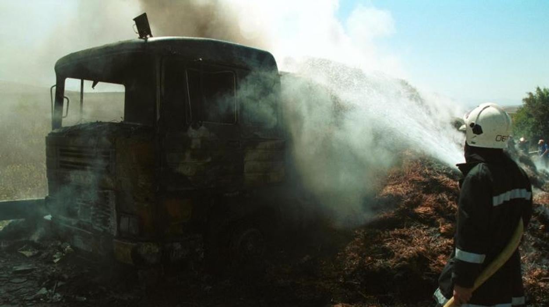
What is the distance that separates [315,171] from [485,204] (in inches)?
152

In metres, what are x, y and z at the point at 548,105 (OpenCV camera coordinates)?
(25.59, -4.45, 35.81)

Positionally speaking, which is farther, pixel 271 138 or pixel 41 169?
pixel 41 169

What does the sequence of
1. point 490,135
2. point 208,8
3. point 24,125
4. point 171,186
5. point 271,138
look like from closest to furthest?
point 490,135 < point 171,186 < point 271,138 < point 208,8 < point 24,125

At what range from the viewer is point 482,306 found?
7.90ft

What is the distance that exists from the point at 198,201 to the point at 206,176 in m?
0.29

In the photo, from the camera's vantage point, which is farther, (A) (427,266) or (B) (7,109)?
(B) (7,109)

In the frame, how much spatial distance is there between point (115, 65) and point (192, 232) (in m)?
2.20

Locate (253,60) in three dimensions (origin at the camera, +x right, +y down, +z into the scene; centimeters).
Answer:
(-27, -122, 503)

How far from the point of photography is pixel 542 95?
121ft

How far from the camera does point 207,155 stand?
4406 mm

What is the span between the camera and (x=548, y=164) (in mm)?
17141

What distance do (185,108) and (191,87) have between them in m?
0.26

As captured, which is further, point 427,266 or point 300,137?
point 300,137

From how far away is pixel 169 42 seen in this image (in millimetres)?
4180

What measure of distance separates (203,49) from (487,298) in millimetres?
3631

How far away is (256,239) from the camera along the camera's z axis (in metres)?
5.04

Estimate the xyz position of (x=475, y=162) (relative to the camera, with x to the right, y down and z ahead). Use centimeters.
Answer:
(129, 6, 246)

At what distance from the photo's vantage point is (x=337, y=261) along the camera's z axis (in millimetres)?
5035

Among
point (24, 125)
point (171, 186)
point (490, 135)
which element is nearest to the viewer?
point (490, 135)

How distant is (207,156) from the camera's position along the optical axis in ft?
14.5

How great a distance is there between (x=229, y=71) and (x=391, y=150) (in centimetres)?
340

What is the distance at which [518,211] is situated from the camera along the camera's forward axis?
94.7 inches
